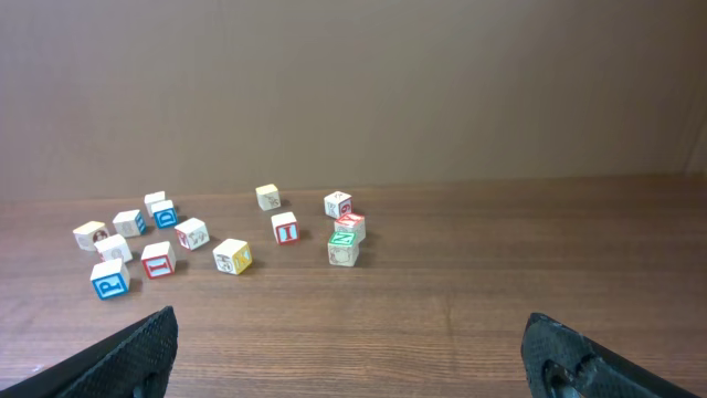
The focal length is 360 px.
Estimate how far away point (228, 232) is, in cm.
52.2
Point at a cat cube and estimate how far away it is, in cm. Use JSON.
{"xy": [192, 233], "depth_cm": 47.7}
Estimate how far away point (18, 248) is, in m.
0.53
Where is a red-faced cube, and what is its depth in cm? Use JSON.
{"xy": [285, 228], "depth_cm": 47.5}
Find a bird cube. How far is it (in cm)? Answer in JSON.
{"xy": [232, 252], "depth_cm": 41.9}
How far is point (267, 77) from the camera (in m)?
0.56
